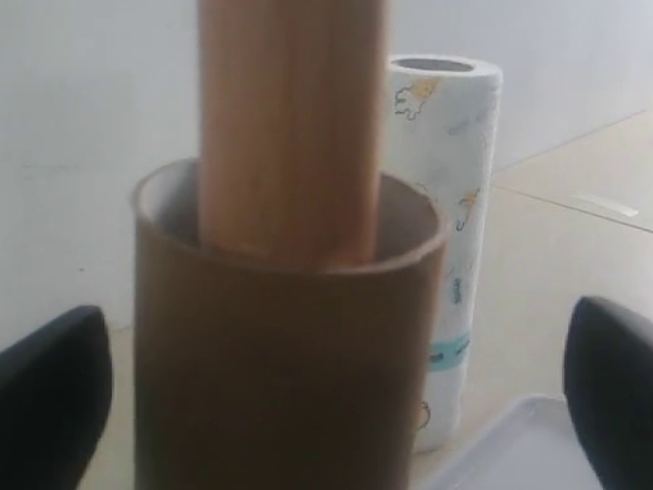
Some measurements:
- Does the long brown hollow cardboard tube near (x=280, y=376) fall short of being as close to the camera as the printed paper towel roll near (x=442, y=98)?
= no
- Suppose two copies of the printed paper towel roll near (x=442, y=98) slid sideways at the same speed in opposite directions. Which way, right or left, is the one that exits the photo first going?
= right
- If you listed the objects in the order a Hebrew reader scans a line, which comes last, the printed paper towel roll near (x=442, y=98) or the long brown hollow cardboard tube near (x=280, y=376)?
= the long brown hollow cardboard tube
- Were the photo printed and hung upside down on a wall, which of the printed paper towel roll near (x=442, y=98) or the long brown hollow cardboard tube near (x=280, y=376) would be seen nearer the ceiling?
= the long brown hollow cardboard tube
